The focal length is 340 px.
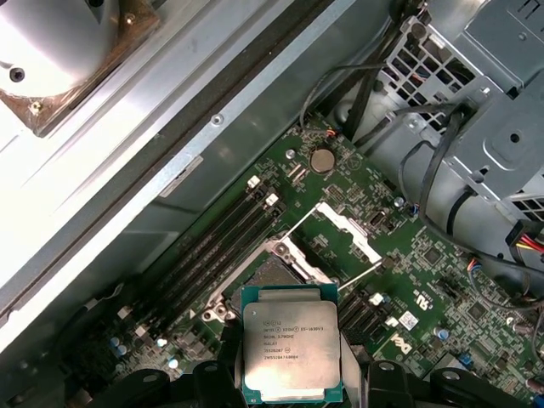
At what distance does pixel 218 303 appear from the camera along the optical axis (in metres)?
0.280

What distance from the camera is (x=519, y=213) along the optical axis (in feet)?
0.947

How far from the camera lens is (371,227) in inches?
11.20

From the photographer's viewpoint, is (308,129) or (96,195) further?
(308,129)

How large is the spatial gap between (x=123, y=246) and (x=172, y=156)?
99 millimetres

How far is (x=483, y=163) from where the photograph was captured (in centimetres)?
20.5

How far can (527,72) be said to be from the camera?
0.678 feet

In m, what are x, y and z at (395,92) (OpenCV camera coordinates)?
(0.110, -0.103, 0.297)

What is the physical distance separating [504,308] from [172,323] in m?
0.277

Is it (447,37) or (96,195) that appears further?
(447,37)

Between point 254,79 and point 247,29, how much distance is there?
20.5cm

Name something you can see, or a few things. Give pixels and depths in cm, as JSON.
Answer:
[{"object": "cpu cover", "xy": [348, 229], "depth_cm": 28.5}]

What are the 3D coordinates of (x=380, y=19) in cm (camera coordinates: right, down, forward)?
(8.3, -14.5, 25.6)

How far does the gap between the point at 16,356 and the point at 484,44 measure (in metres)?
0.344

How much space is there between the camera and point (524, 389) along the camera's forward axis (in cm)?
27.5

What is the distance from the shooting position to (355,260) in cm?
28.3

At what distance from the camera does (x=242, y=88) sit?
14.0cm

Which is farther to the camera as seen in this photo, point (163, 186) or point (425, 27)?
point (425, 27)
